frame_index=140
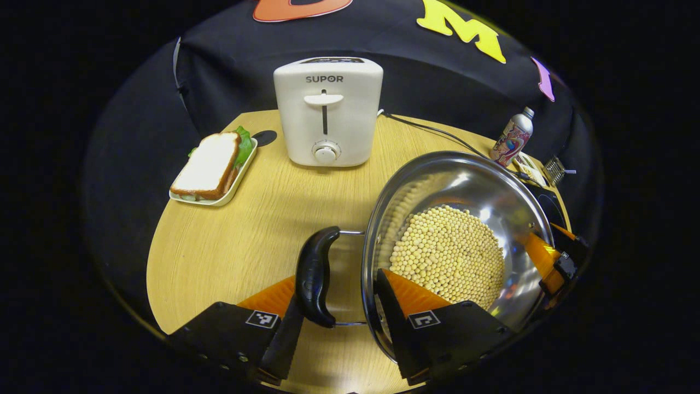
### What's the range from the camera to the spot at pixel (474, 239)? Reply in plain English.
From the viewpoint of this photo, the spot at pixel (474, 239) is 0.184m away.

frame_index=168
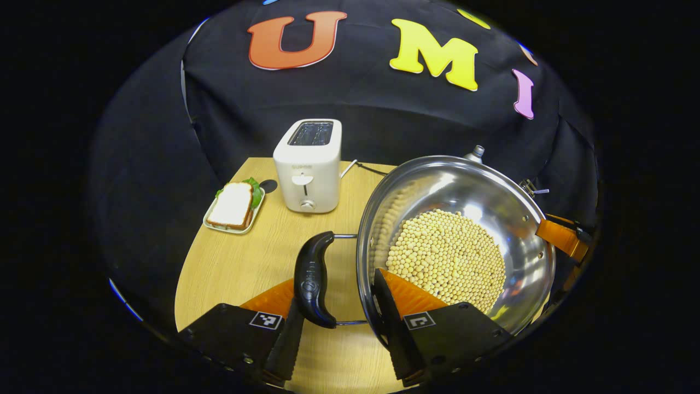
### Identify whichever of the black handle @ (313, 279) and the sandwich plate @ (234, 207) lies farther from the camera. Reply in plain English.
Of the two, the black handle @ (313, 279) and the sandwich plate @ (234, 207), the farther is the sandwich plate.

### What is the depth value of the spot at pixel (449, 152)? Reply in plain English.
The spot at pixel (449, 152) sits 0.598m from the camera.

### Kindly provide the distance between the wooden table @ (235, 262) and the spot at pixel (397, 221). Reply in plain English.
The Euclidean distance from the wooden table @ (235, 262) to the spot at pixel (397, 221) measures 0.308m.

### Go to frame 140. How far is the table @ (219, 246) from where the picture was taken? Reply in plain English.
The depth of the table @ (219, 246) is 0.157m.

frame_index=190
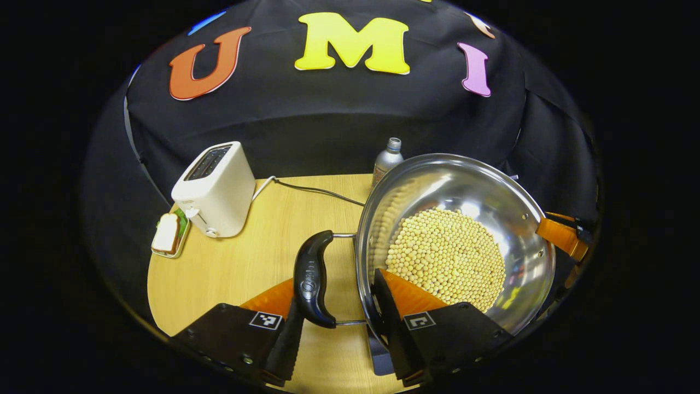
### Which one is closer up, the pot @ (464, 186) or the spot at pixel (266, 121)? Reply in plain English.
Looking at the pot @ (464, 186) and the spot at pixel (266, 121), the camera sits closer to the pot @ (464, 186).

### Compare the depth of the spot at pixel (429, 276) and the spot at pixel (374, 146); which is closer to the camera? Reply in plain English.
The spot at pixel (429, 276) and the spot at pixel (374, 146) differ in depth, and the closer of them is the spot at pixel (429, 276).

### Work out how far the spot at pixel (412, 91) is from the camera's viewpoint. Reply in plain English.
By my estimate, the spot at pixel (412, 91) is 0.437m from the camera.

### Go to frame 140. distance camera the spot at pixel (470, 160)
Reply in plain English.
The range from the camera to the spot at pixel (470, 160) is 0.173m.

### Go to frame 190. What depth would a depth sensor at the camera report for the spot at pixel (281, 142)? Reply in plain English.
In camera coordinates, the spot at pixel (281, 142) has a depth of 0.498m.

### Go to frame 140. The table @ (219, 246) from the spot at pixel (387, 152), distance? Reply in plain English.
The vector from the table @ (219, 246) to the spot at pixel (387, 152) has a length of 0.287m.

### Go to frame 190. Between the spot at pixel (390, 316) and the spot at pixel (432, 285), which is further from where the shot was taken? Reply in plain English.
Of the spot at pixel (432, 285) and the spot at pixel (390, 316), the one farther from the camera is the spot at pixel (432, 285).

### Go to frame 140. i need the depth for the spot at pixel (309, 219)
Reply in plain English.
The depth of the spot at pixel (309, 219) is 0.191m.

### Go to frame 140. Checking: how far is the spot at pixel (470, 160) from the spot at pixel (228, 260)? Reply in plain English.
Taking depth into account, the spot at pixel (470, 160) and the spot at pixel (228, 260) are 0.314m apart.

